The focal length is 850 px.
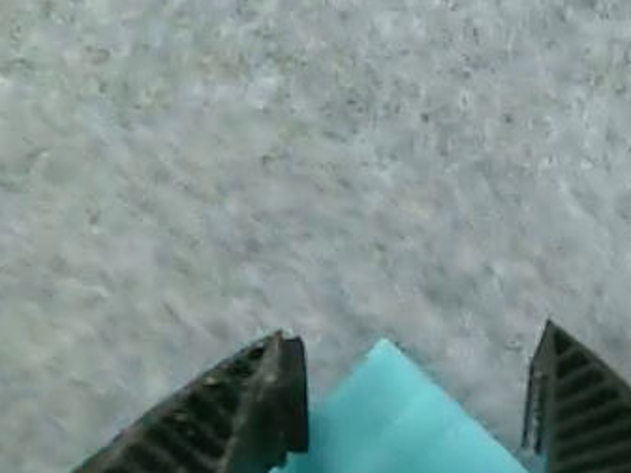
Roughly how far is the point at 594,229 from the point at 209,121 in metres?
0.071

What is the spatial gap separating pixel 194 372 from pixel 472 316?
4.9cm

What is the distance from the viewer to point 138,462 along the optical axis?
0.101 meters

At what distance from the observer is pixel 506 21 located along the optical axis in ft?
0.508

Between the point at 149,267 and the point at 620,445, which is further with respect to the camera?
the point at 149,267

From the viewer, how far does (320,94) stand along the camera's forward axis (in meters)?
0.155

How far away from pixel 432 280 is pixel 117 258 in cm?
5.6

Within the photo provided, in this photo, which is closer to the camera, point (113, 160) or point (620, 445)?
point (620, 445)

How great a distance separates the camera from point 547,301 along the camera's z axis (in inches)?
5.71

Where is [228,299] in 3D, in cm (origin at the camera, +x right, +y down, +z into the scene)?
(-1.5, 1.1, 15.1)

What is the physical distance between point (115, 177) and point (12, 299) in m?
0.028

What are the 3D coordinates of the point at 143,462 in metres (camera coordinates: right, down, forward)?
(-0.020, 0.027, 0.101)

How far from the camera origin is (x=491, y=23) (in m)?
0.155

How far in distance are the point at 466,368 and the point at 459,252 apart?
0.020 meters

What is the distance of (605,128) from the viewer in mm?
153

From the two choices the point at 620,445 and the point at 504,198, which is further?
the point at 504,198

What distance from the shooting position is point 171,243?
15.3 centimetres

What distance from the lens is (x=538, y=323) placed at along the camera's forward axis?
14.7 centimetres

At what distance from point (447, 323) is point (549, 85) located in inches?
1.87

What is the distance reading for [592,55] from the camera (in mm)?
155

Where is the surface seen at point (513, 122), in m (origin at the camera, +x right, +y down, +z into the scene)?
(0.036, -0.020, 0.152)
